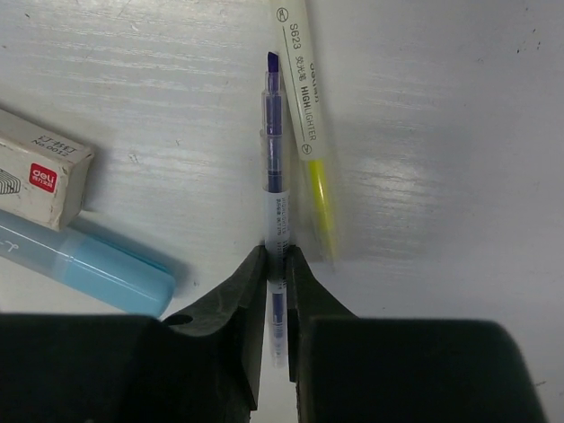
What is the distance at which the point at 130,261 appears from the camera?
0.464ft

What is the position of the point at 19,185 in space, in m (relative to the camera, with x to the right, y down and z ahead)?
(-0.088, -0.009, 0.119)

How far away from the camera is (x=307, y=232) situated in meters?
0.143

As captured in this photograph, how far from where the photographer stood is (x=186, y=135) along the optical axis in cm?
12.4

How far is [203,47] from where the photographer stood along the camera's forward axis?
109 mm

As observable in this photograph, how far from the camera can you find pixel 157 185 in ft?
0.443

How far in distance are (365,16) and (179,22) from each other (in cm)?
5.6

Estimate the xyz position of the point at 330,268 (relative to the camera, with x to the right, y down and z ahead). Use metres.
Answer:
(0.021, 0.025, 0.152)

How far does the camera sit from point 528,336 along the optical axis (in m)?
0.168

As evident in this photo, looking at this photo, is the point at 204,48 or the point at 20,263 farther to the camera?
the point at 20,263

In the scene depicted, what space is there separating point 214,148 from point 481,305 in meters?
0.138

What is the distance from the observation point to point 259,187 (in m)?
0.133

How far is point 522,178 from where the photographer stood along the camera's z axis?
126 mm

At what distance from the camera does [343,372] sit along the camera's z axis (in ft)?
0.101

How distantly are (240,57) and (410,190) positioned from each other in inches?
3.02

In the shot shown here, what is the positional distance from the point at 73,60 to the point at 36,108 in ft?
0.077

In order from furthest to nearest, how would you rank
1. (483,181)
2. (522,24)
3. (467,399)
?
(483,181) > (522,24) > (467,399)

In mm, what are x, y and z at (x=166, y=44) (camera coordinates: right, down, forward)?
(-36, -52, 109)

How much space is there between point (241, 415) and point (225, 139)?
8.5 cm

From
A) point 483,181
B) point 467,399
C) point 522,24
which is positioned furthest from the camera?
point 483,181

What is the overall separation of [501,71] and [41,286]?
206mm

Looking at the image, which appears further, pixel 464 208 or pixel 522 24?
pixel 464 208
